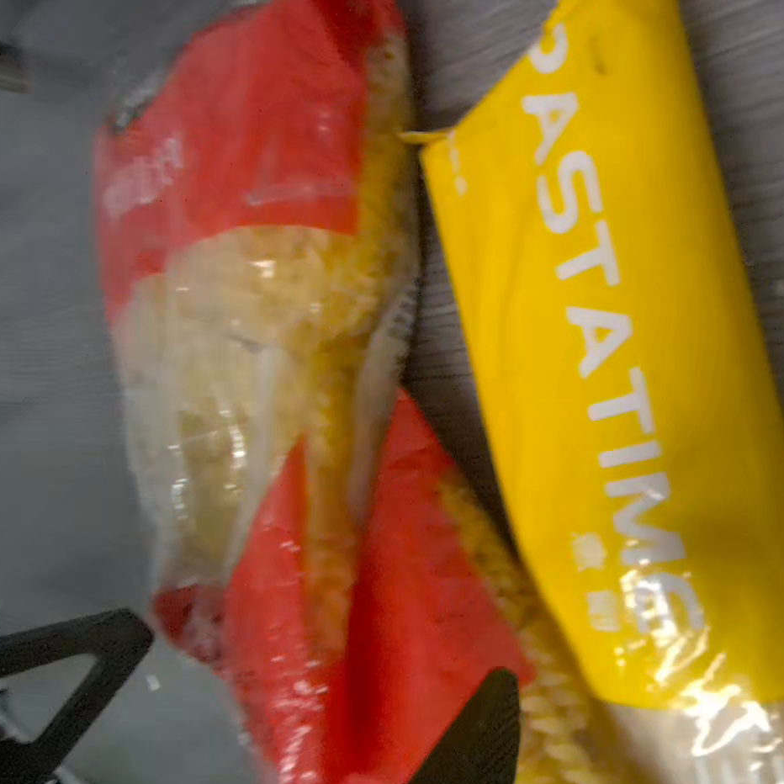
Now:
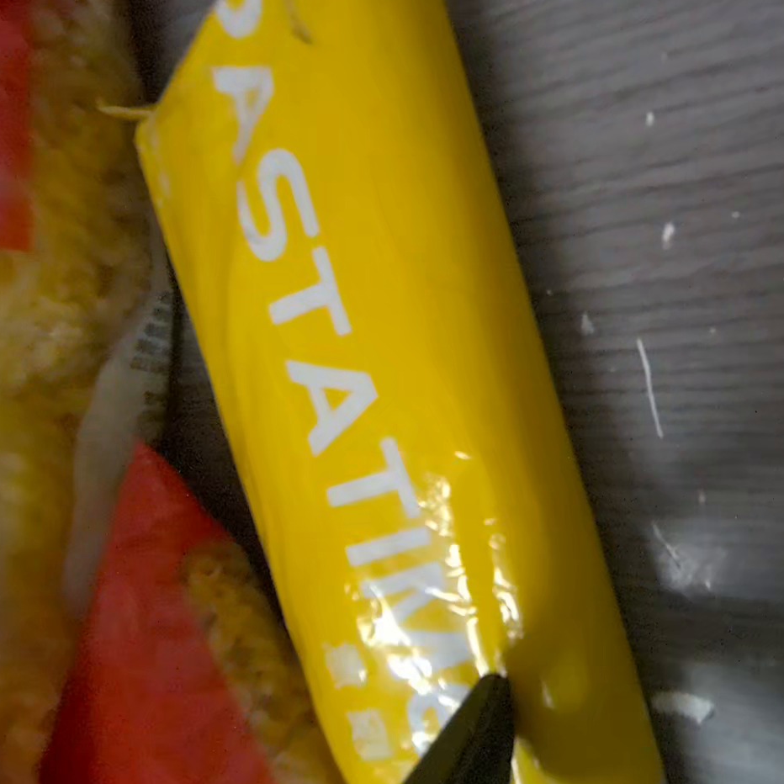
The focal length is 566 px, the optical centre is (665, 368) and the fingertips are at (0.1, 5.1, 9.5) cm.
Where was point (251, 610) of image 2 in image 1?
[485, 525]
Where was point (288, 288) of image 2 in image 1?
[574, 252]
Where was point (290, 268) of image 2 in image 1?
[577, 237]
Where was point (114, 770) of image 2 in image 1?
[399, 630]
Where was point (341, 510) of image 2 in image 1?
[597, 423]
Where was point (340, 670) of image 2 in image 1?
[583, 556]
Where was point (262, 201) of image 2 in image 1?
[560, 189]
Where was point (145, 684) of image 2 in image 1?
[419, 568]
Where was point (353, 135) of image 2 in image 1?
[634, 139]
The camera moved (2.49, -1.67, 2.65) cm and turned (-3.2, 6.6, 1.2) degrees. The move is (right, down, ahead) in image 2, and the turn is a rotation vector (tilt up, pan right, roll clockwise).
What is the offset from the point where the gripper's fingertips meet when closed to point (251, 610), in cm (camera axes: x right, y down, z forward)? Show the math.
Match in image 1: (485, 525)
Lens distortion: small
With the camera's turn undone = (485, 525) rotated by (3.2, -6.6, -1.2) degrees = (417, 502)
Shift in x = 417 − 251 = 166 px
Pixels from centre = 417 − 665 = -248 px
Depth = (focal length × move right − pixels from centre × move ahead) ÷ shift = (566 × 2.49 − (-248) × 2.65) ÷ 166 = (1409.34 − (-657.2)) ÷ 166 = 2066.54 ÷ 166 = 12.4 cm
Right of the camera ≈ -9.0 cm
Down from the camera ≈ 5.0 cm
From the fingertips = (right, down, depth) − fingertips = (-9.0, 5.0, 12.4) − (0.1, 5.1, 9.5) = (-9.1, -0.1, 2.9) cm
Between the fingers? no
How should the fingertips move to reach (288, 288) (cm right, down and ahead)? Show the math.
Match in image 1: (574, 252)
Lens distortion: small
With the camera's turn undone = (574, 252) rotated by (3.2, -6.6, -1.2) degrees = (501, 218)
Shift in x = 501 − 288 = 213 px
Pixels from centre = 501 − 665 = -164 px
Depth = (focal length × move right − pixels from centre × move ahead) ÷ shift = (566 × 2.49 − (-164) × 2.65) ÷ 213 = (1409.34 − (-434.6)) ÷ 213 = 1843.94 ÷ 213 = 8.7 cm
Right of the camera = (x − centre x) × depth ÷ focal length = (288 − 665) × 8.7 ÷ 566 = -5.8 cm
Down from the camera = (y − centre y) × depth ÷ focal length = (288 − 368) × 8.7 ÷ 566 = -1.2 cm
From the fingertips = (right, down, depth) − fingertips = (-5.8, -1.2, 8.7) − (0.1, 5.1, 9.5) = (-5.9, -6.3, -0.8) cm
Between the fingers? no
